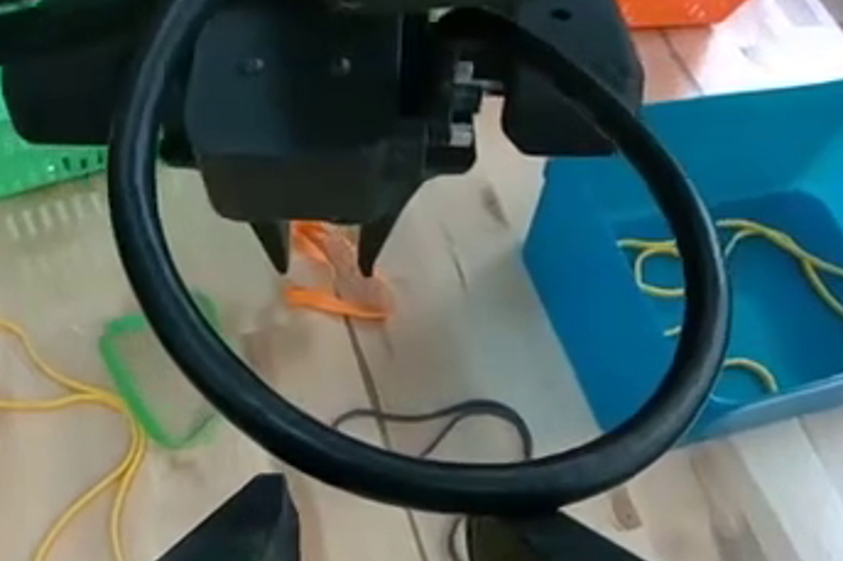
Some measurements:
Swinging the camera to the right, is the green basket @ 18,162 lost from view later or earlier than the middle of the current shot?
earlier
If the image centre were the origin and the x-axis pointed right, would the green basket @ 18,162's x value be negative or positive?
negative
